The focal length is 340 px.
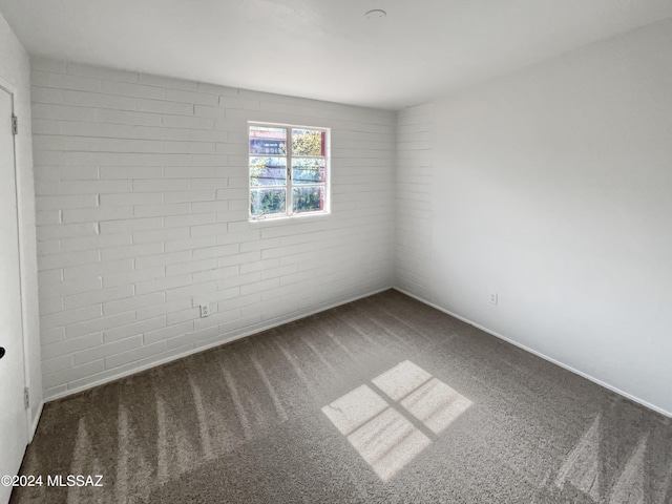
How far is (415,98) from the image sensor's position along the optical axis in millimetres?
3756

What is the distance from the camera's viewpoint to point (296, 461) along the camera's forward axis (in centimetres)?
202

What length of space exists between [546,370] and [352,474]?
1989 mm

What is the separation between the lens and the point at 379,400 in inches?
101

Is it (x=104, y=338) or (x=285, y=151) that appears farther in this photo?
(x=285, y=151)

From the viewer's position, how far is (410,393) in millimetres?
2646

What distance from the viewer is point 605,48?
8.04 ft

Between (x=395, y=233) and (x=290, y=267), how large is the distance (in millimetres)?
1682

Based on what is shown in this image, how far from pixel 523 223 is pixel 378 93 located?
1907mm

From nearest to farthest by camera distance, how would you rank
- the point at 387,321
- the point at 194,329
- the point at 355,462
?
the point at 355,462
the point at 194,329
the point at 387,321

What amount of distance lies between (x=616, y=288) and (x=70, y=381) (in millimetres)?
4211

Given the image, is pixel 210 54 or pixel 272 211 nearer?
pixel 210 54

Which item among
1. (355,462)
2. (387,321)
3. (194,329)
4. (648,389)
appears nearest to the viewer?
(355,462)

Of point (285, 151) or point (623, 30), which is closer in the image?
point (623, 30)

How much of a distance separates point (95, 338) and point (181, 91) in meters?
2.11

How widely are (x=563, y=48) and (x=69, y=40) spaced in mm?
3320

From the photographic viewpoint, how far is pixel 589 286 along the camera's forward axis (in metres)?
2.74

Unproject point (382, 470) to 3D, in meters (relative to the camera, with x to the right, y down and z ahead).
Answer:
(0.27, 1.25, 1.96)

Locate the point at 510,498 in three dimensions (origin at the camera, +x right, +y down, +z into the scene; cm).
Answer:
(92, 129, 179)

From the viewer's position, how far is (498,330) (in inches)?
138

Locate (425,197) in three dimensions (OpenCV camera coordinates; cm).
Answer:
(110, -66, 420)

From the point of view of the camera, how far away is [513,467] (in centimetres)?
197

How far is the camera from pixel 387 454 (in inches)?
81.8
